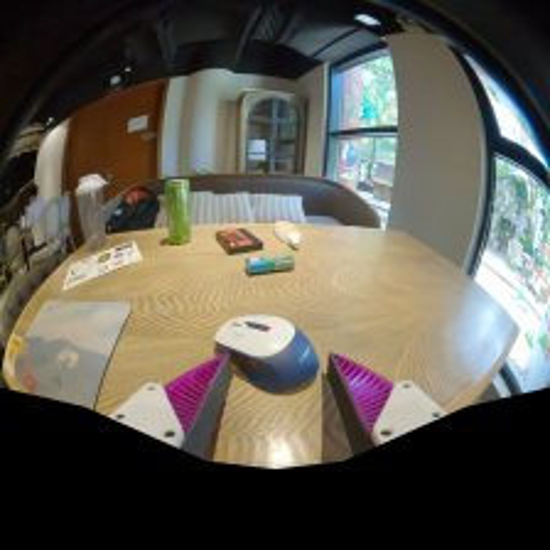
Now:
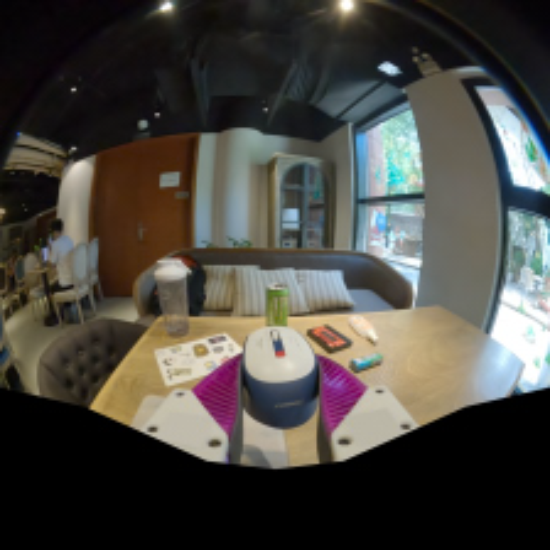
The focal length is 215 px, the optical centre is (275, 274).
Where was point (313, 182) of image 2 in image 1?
[283, 116]
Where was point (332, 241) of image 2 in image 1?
[302, 173]
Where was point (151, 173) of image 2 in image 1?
[120, 120]
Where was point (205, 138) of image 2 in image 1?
[174, 82]
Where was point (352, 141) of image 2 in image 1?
[327, 79]
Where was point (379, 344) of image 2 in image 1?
[301, 251]
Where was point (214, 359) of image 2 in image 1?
[109, 264]
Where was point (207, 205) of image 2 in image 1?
[173, 142]
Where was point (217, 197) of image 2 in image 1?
[183, 134]
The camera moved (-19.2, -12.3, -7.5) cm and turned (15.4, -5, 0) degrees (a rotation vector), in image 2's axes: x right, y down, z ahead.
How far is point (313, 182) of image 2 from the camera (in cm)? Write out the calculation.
Match in image 1: (283, 116)
Lens distortion: too large to triangulate
Depth ≈ 270.4 cm
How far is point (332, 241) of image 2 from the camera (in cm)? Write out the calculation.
Match in image 1: (302, 173)
Lens distortion: too large to triangulate
Depth ≈ 283.7 cm
